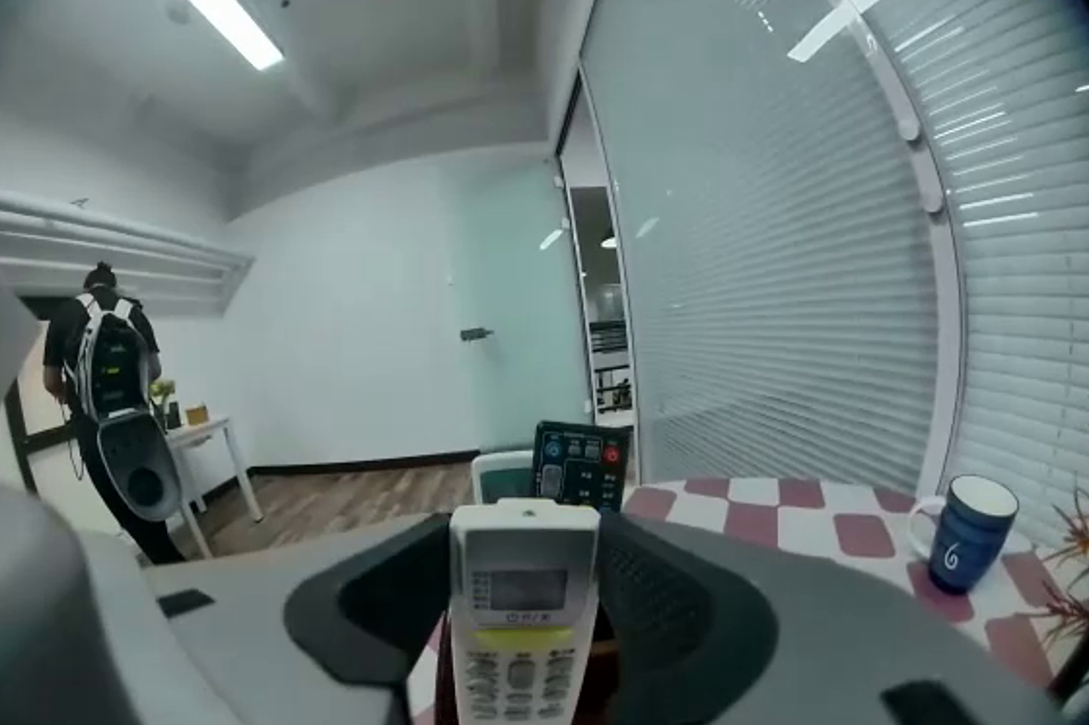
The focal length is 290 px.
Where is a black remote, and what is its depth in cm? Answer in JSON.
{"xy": [582, 463], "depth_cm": 13.7}
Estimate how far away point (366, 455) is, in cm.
226.7
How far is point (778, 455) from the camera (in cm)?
50.3
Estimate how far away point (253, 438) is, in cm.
221.9
